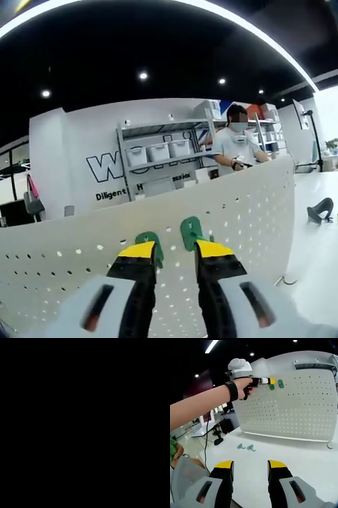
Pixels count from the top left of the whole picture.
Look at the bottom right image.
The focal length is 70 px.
Between the pegboard located at (291, 406) and the point at (281, 453), the distance is 24 cm.
The distance from the camera to the pegboard located at (291, 406) is 33 cm.
In this image, the depth of the point at (268, 412) is roughly 43 cm.
